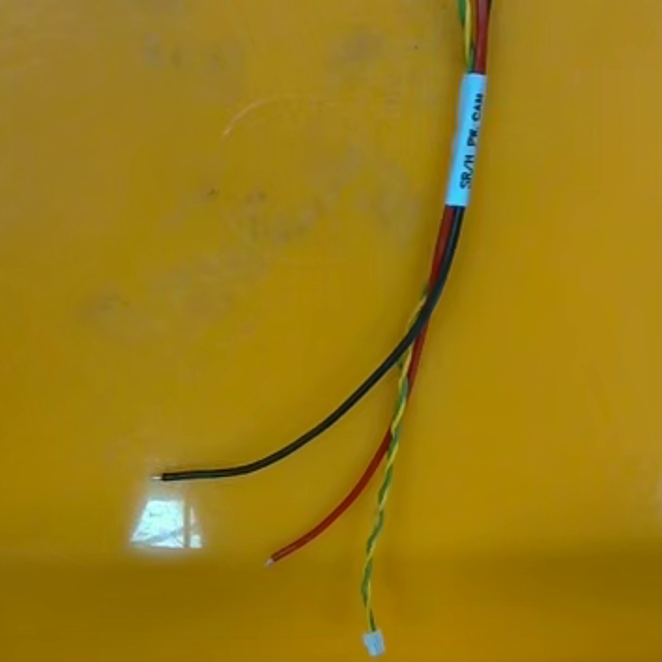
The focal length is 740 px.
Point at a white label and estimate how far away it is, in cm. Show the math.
Position in the image: (472, 94)
Opposite edges: (458, 207), (475, 73)
Apparent size = sqrt((475 - 458)^2 + (207 - 73)^2) = 135 px
Actual size ≈ 2.3 cm
Depth = focal length * actual size / apparent size = 740 * 2.3 / 135 = 12.6 cm
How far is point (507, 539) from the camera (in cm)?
18.4
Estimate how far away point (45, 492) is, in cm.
17.7
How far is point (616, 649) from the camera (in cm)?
20.1
